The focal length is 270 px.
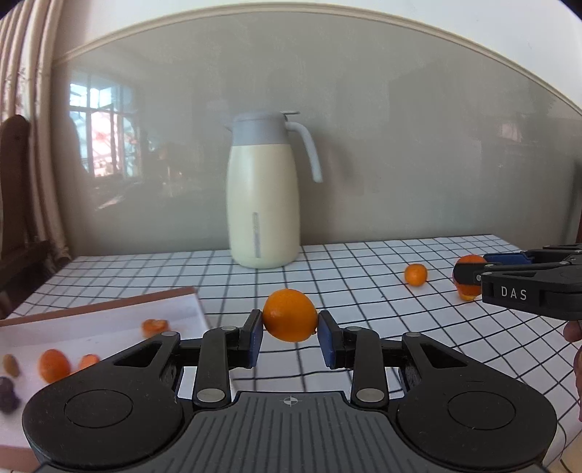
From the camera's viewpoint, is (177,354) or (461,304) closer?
(177,354)

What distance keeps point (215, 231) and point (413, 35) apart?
693mm

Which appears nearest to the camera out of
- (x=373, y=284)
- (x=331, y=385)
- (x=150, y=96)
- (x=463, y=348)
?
(x=331, y=385)

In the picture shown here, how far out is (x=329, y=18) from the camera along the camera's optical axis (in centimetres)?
44.6

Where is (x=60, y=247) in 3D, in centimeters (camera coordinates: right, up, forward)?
(-60.8, 0.9, 52.8)

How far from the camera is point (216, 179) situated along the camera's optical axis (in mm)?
560

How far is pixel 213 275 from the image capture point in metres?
0.464

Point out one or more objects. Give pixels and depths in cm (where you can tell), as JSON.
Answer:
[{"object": "white tray", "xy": [108, 327], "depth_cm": 28.6}, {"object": "dark wooden chair", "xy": [14, 203]}, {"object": "cream thermos jug", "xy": [263, 195], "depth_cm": 43.8}]

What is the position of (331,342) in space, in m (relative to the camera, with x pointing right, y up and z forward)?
(0.016, -0.037, 0.106)

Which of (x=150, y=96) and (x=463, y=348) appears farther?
(x=150, y=96)

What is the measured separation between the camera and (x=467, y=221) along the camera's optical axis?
0.646 metres

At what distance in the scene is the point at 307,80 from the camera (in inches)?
19.77

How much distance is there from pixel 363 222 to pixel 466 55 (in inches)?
22.96

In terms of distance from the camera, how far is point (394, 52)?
1.589 ft

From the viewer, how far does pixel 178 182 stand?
553 millimetres

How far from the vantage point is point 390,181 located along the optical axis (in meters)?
0.592

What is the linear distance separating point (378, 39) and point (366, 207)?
42.1 centimetres

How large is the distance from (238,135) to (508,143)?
0.771 m
